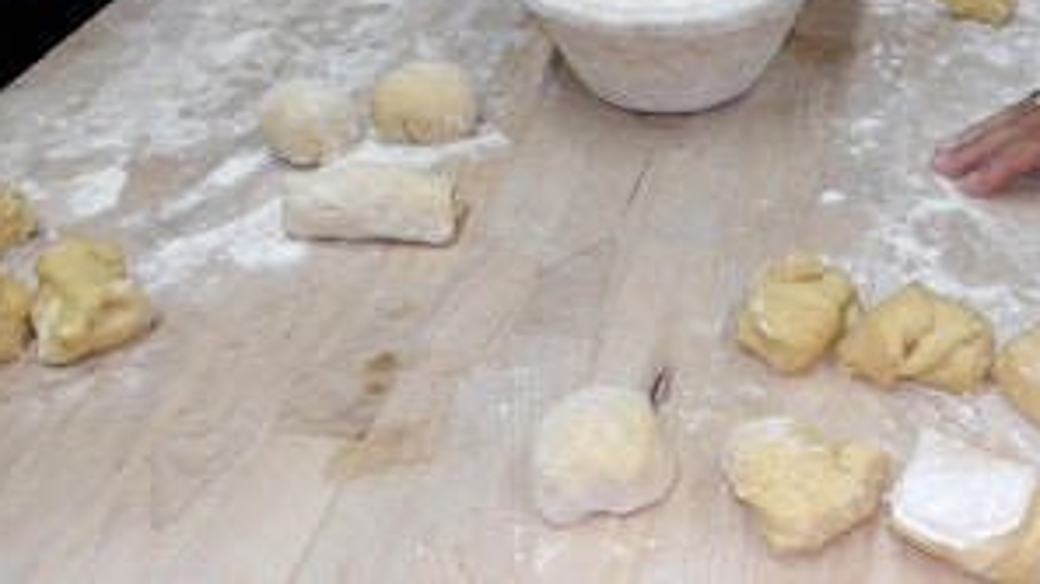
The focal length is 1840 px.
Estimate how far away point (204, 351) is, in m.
1.020
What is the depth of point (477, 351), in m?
1.021
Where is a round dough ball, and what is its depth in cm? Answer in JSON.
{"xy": [803, 480], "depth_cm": 91.1}
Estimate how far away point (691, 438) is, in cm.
97.3
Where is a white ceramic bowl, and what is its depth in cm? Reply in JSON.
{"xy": [695, 29], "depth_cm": 113.0}
